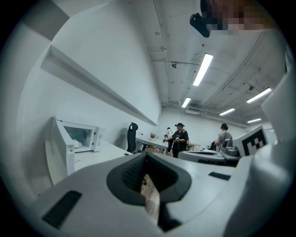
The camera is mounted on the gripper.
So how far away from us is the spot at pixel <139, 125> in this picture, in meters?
Depth: 2.124 m.
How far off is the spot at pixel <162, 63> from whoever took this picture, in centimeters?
Approximately 175.8 cm.
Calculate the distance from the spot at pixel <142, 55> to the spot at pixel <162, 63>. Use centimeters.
My estimate is 81.2 cm.
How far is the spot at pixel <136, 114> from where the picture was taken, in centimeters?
It's about 185.4 cm away.
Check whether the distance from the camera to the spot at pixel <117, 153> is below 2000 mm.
Yes
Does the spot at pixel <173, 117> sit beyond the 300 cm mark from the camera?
Yes
